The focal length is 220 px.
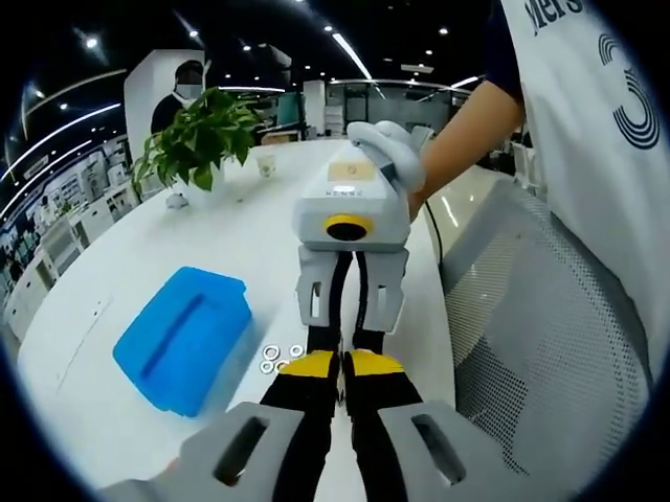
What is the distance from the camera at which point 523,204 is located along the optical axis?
0.182 metres

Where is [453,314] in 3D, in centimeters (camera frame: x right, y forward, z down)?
(15.9, 27.1, 8.6)

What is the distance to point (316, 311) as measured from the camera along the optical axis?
0.166 metres

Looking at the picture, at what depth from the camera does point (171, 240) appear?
0.426m

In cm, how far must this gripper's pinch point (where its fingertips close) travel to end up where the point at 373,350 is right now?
3.8

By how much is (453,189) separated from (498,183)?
10.362 ft

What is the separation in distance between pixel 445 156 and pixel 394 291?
0.165 m

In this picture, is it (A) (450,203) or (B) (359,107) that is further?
(B) (359,107)

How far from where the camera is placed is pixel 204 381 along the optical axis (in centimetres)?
16.3

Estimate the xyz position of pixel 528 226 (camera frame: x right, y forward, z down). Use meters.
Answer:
(0.206, 0.175, -0.029)

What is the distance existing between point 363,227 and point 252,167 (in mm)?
975

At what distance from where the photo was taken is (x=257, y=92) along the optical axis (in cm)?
424.7

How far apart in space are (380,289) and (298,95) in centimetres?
183.8

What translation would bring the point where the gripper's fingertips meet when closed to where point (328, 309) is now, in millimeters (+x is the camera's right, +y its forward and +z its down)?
(-12, 44, -17)

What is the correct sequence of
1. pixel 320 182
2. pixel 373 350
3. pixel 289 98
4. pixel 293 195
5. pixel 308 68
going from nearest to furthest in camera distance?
pixel 320 182 < pixel 373 350 < pixel 293 195 < pixel 289 98 < pixel 308 68

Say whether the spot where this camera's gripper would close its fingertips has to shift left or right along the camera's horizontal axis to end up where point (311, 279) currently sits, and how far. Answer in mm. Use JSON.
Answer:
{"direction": "left", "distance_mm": 25}

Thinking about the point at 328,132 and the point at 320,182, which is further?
the point at 328,132

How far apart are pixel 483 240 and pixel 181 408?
395 mm

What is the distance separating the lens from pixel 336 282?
0.171m

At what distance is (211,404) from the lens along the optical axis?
6.13 inches

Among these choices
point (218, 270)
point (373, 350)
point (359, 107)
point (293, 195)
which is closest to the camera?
point (373, 350)

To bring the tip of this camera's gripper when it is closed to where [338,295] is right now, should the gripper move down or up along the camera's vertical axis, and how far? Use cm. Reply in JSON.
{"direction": "up", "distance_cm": 2.4}

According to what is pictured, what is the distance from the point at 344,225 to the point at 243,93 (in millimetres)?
6041

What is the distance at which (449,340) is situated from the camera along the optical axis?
0.698ft

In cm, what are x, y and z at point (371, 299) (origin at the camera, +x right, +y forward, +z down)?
(2.3, 15.7, 3.4)

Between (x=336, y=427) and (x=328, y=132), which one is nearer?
(x=336, y=427)

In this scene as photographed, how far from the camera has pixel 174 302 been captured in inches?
9.21
